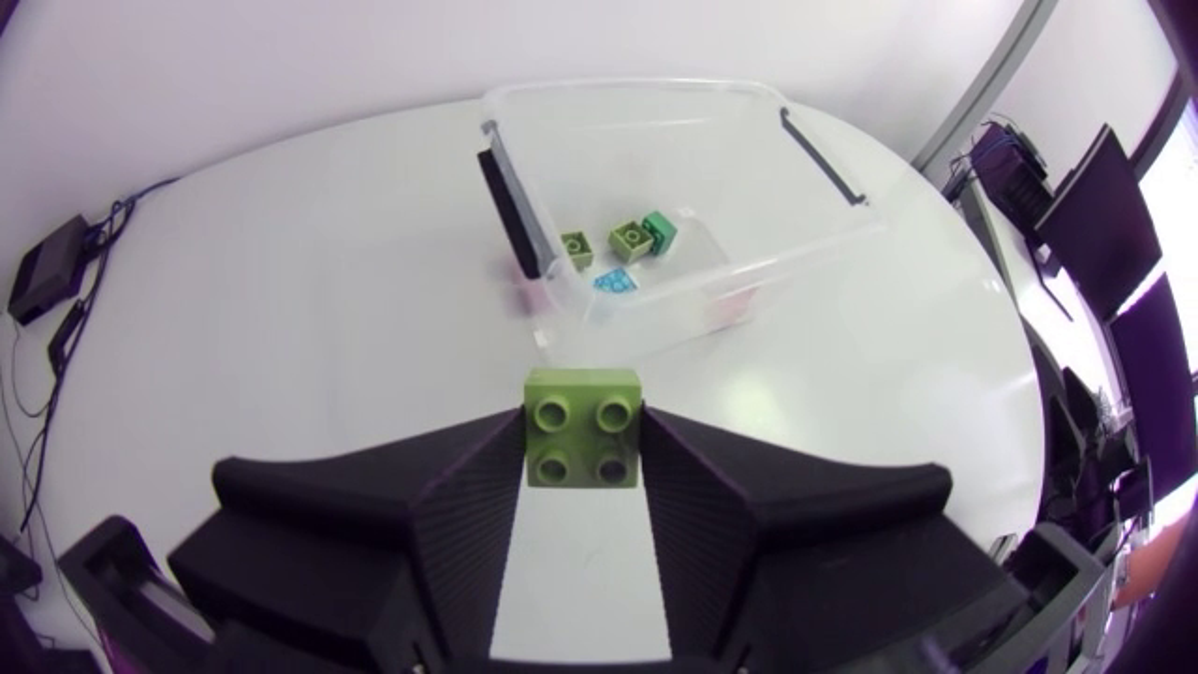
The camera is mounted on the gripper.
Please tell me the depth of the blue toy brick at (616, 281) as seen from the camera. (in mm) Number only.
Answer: 392
